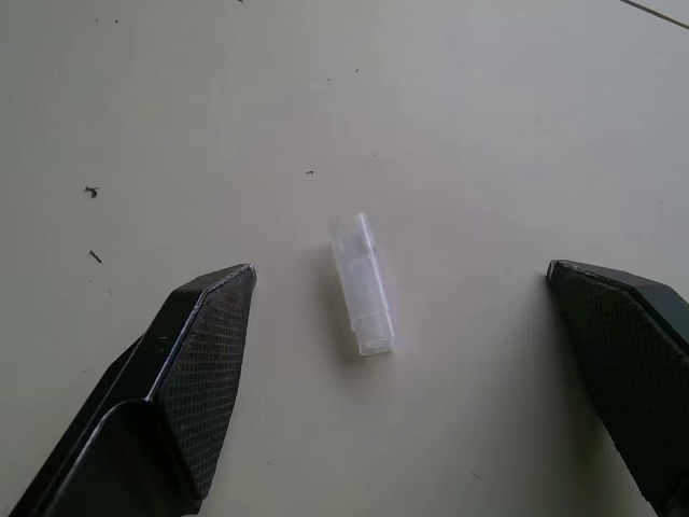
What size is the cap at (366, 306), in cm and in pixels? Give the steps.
Physical size ≈ 3.4 cm
Opposite edges: (347, 221), (377, 354)
Size in pixels = √((377 - 347)² + (354 - 221)²) = 136 px
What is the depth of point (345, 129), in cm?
12.8
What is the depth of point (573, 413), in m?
0.089
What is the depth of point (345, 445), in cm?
8.9
